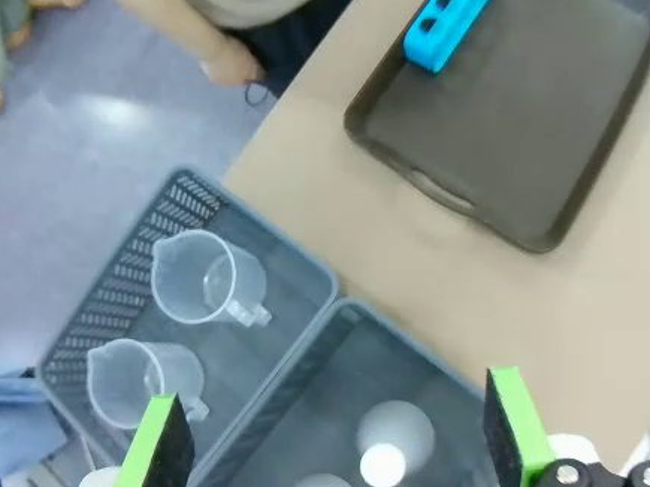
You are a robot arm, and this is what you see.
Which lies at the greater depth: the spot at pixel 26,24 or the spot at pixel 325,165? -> The spot at pixel 26,24
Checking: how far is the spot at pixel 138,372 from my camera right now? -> Approximately 619mm
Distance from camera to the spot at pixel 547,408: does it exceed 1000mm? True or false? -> False
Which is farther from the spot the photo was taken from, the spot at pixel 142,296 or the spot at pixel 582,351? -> The spot at pixel 142,296
